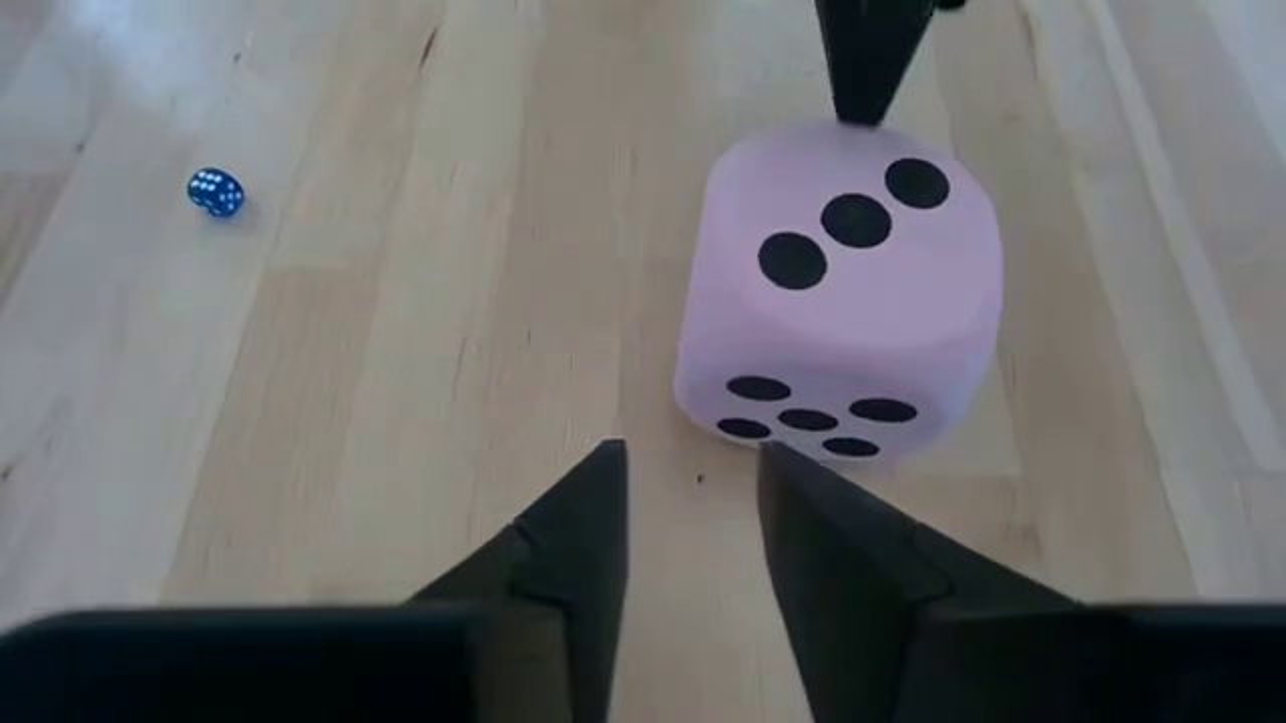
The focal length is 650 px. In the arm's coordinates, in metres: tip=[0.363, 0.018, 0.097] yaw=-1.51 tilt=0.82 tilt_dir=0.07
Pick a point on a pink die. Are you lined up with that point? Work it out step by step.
Pink die: pixel (840, 322)
Spot straight below the gripper: (675, 567)
Offset right in the picture ≈ 0.038 m
Offset up in the picture ≈ 0.046 m
Picture right, in the arm's axes = (cos(yaw), sin(yaw)) = (cos(-1.51), sin(-1.51)) = (0.061, -0.998)
Picture up, in the arm's axes = (-sin(yaw), cos(yaw)) = (0.998, 0.061)
Move = offset right × picture right + offset up × picture up = 0.038 × (0.061, -0.998) + 0.046 × (0.998, 0.061) = (0.048, -0.035) m
New position = tip + move = (0.363, 0.018) + (0.048, -0.035) = (0.411, -0.017) m
Distance to move = √(0.048² + (-0.035)²) = 0.059 m
Lined up (within 0.02 m)? 0.059 ≥ 0.02, so no
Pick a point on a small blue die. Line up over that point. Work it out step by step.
Small blue die: pixel (216, 191)
Spot straight below the gripper: (675, 567)
Offset right in the picture ≈ -0.178 m
Offset up in the picture ≈ 0.137 m
Picture right, in the arm's axes = (cos(yaw), sin(yaw)) = (cos(-1.51), sin(-1.51)) = (0.061, -0.998)
Picture up, in the arm's axes = (-sin(yaw), cos(yaw)) = (0.998, 0.061)
Move = offset right × picture right + offset up × picture up = -0.178 × (0.061, -0.998) + 0.137 × (0.998, 0.061) = (0.126, 0.186) m
New position = tip + move = (0.363, 0.018) + (0.126, 0.186) = (0.489, 0.204) m
Distance to move = √(0.126² + 0.186²) = 0.225 m
Lined up already (within 0.02 m)? 0.225 ≥ 0.02, so no
